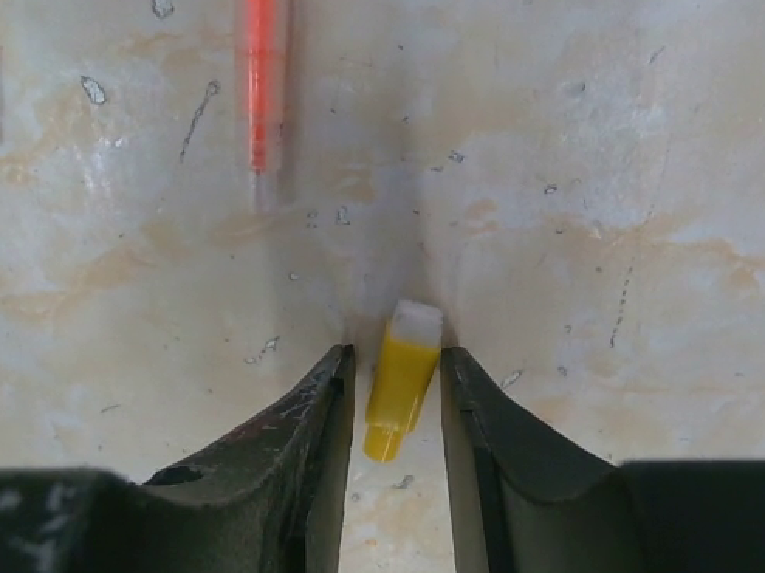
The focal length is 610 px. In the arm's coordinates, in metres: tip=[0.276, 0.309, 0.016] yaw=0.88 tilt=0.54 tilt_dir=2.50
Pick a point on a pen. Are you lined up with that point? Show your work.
Pen: at (257, 11)
Spot straight below the gripper: (399, 361)
Offset right in the image ≈ -0.027 m
Offset up in the image ≈ 0.078 m
Image right, in the arm's axes = (cos(yaw), sin(yaw)) = (cos(0.88), sin(0.88)) = (0.637, 0.771)
Image up, in the arm's axes = (-sin(yaw), cos(yaw)) = (-0.771, 0.637)
Move = offset right · image right + offset up · image up = -0.027 · (0.637, 0.771) + 0.078 · (-0.771, 0.637) = (-0.077, 0.029) m
New position = tip + move = (0.276, 0.309) + (-0.077, 0.029) = (0.199, 0.338) m
Distance to move = √((-0.077)² + 0.029²) = 0.082 m
Lined up (within 0.02 m)? 0.082 ≥ 0.02, so no
